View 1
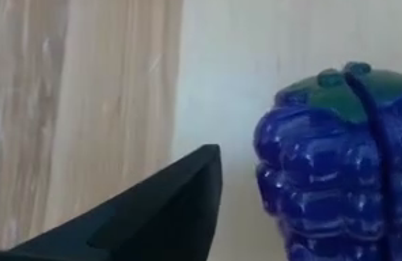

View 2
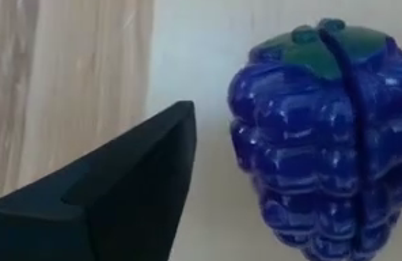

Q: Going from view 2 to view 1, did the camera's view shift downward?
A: no
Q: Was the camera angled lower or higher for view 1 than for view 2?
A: higher
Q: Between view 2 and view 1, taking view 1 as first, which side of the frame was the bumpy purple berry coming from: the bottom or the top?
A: the bottom
